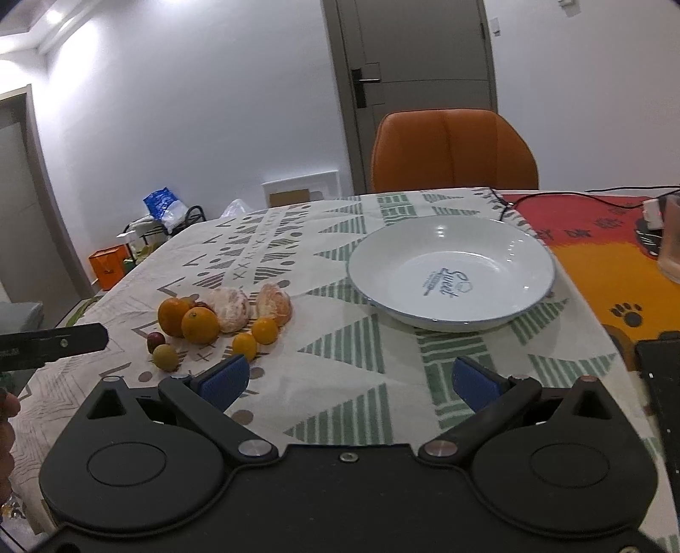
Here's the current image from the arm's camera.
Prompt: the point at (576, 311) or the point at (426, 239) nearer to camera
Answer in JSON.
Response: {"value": "point at (576, 311)"}

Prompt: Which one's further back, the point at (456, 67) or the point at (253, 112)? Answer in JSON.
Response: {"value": "point at (253, 112)"}

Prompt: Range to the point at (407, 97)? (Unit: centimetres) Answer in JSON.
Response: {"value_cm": 153}

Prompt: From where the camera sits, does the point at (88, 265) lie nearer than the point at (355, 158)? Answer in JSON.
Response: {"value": false}

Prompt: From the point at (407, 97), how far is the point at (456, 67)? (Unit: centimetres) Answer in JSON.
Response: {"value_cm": 35}

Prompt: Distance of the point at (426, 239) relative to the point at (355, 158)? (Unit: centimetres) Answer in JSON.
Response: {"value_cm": 151}

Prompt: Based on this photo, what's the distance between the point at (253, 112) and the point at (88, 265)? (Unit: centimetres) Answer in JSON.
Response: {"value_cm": 205}

